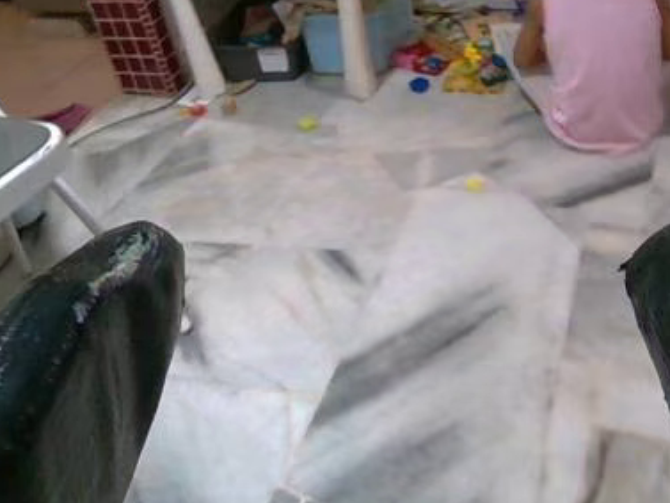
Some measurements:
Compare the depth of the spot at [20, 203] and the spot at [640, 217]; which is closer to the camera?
spot at [20, 203]
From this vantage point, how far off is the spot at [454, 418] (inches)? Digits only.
38.9
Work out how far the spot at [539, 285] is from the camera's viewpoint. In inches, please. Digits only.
45.0
